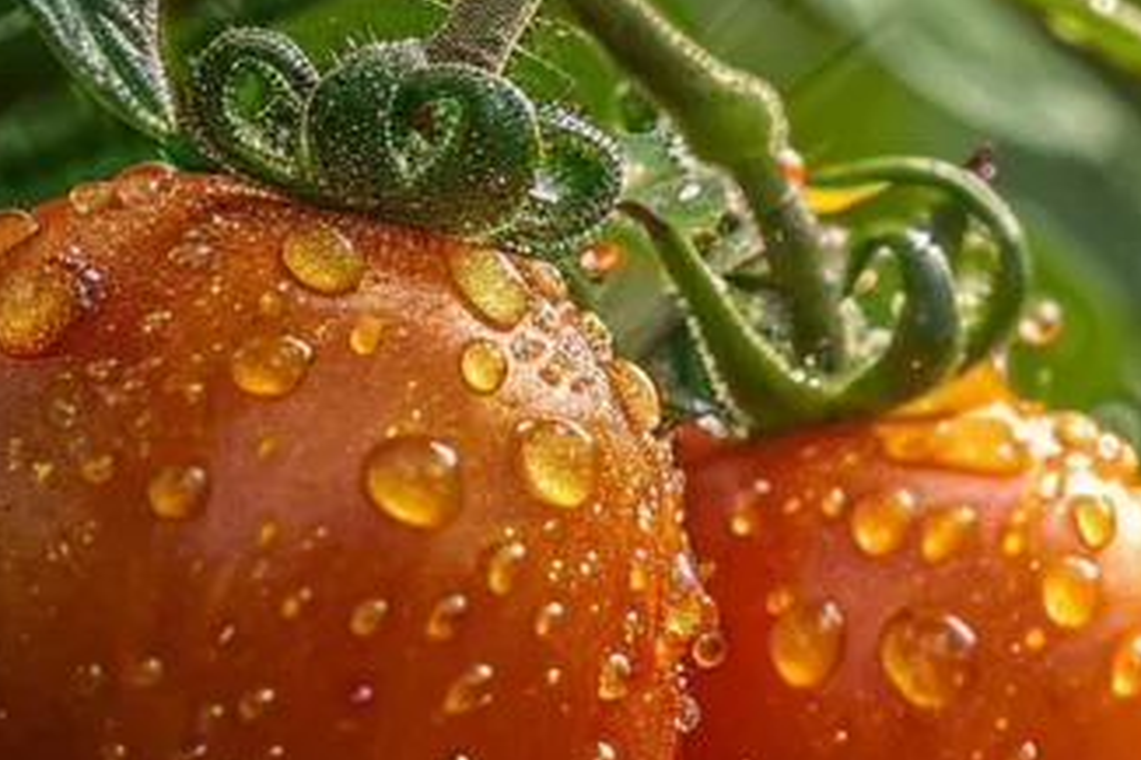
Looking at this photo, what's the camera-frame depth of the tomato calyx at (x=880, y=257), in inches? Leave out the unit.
10.0
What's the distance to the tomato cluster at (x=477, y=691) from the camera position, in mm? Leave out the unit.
214
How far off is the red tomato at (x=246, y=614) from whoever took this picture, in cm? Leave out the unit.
21.1
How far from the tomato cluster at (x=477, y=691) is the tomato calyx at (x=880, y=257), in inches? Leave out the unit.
2.0
